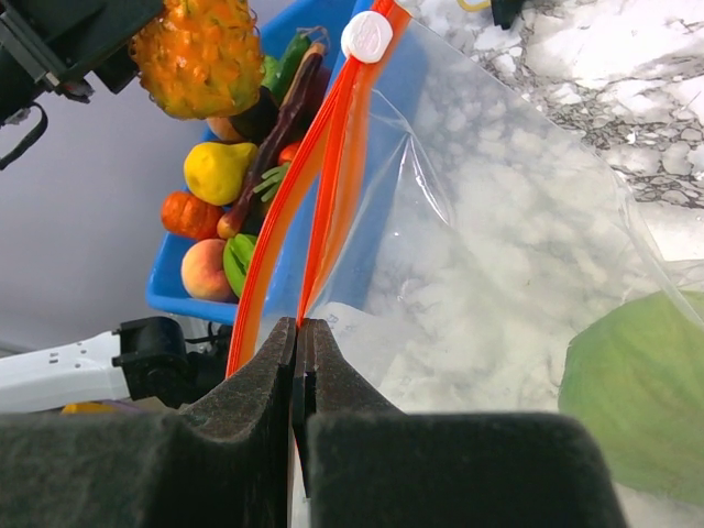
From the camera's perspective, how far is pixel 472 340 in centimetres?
37.5

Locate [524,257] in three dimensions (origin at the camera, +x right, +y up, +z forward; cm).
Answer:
(13.1, 0.5, 37.1)

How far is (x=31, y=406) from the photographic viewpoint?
1.528 feet

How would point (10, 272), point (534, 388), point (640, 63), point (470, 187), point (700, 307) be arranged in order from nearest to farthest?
point (700, 307)
point (534, 388)
point (640, 63)
point (470, 187)
point (10, 272)

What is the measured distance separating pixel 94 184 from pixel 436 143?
501 millimetres

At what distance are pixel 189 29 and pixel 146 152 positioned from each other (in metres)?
0.416

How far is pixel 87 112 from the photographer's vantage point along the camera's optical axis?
24.82 inches

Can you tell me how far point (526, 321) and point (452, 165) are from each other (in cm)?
17.9

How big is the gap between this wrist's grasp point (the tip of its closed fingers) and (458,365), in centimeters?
25.6

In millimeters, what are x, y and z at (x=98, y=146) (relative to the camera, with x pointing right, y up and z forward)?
(-361, 167, 656)

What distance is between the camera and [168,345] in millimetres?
505

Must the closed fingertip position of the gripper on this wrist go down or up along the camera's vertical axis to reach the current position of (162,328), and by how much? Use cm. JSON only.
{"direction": "down", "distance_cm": 5.3}

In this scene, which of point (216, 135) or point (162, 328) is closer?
point (162, 328)

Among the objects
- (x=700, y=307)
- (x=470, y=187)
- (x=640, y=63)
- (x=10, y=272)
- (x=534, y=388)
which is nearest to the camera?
(x=700, y=307)

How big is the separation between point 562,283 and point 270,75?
0.462 meters

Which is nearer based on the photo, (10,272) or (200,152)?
(200,152)

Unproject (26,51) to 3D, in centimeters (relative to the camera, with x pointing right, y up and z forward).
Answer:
(-20.6, 13.5, 28.8)

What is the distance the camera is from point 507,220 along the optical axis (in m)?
0.393

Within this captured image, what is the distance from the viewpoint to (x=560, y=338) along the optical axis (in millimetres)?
328

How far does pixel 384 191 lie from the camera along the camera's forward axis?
0.498 metres

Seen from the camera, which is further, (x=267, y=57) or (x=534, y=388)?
(x=267, y=57)

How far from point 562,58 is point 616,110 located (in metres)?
0.083

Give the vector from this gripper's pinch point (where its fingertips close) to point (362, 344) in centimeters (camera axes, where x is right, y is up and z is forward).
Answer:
(2.5, -5.8, 30.9)

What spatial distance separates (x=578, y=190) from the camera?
358mm

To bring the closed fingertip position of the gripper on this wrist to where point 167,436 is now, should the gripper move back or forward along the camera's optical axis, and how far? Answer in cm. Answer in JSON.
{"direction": "back", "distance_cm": 11.6}

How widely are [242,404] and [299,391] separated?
0.51 inches

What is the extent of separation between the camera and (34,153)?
626 millimetres
